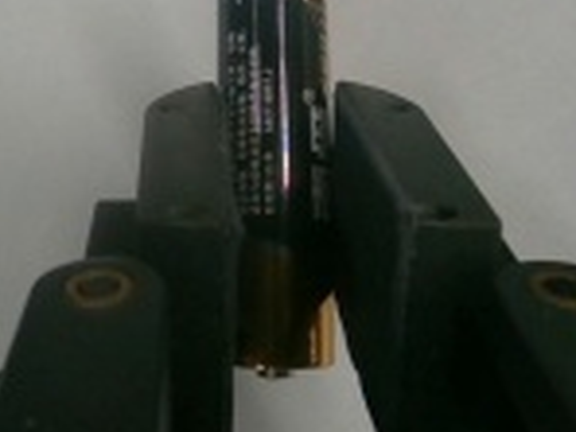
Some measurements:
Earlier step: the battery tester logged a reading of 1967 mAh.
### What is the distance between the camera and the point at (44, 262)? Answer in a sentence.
The depth of the point at (44, 262) is 14.1 centimeters.

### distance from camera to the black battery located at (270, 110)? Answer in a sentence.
In camera coordinates, the black battery located at (270, 110) has a depth of 9.5 centimeters.

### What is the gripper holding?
A battery

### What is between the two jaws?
A black and gold battery

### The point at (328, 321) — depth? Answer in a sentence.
The scene depth at the point at (328, 321) is 9.7 centimeters.

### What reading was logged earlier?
The tester logged 1967 mAh.

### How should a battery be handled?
Gently, without crushing or puncturing it

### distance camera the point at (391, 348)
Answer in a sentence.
The scene depth at the point at (391, 348) is 7.9 centimeters.

